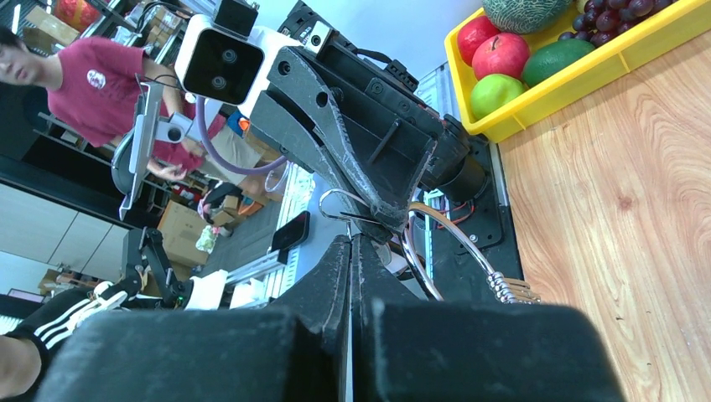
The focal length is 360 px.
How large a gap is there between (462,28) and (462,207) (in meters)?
0.301

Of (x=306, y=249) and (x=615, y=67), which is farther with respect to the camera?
(x=306, y=249)

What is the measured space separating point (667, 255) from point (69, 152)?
16.299 ft

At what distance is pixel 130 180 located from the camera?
505 millimetres

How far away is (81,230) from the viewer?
12.094ft

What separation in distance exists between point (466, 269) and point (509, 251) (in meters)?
0.058

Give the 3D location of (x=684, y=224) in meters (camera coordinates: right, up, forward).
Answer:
(0.300, -0.023, 0.321)

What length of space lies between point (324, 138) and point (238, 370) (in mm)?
153

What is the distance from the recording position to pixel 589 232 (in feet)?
1.235

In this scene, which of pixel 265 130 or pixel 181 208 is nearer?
pixel 265 130

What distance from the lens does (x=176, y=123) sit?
0.660m

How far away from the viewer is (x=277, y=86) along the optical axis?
19.7cm

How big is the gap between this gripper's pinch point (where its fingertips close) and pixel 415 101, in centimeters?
10.3

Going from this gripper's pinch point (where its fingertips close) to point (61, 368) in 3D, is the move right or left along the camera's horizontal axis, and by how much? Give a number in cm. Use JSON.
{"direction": "left", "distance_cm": 2.0}

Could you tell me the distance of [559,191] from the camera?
0.421 m

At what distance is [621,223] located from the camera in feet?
1.177

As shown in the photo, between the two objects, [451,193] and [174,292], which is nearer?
[451,193]

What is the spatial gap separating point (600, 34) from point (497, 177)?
20.1 cm

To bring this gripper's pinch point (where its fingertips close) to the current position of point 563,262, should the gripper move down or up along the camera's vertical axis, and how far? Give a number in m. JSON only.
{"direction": "down", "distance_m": 0.050}

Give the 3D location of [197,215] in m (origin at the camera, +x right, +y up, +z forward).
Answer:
(-1.681, -0.182, 3.908)

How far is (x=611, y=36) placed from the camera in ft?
1.324

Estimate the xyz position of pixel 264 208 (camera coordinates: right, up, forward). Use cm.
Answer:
(-76.4, -8.7, 315.2)

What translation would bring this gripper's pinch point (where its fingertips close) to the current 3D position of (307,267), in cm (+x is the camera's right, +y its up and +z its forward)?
(-8.5, -12.2, 58.6)

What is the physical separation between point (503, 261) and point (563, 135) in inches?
6.98

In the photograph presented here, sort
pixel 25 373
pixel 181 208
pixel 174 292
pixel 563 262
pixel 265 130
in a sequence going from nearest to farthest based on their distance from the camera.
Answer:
pixel 265 130, pixel 563 262, pixel 25 373, pixel 174 292, pixel 181 208

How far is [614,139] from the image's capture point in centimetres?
39.9

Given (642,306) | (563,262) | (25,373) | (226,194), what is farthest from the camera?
(226,194)
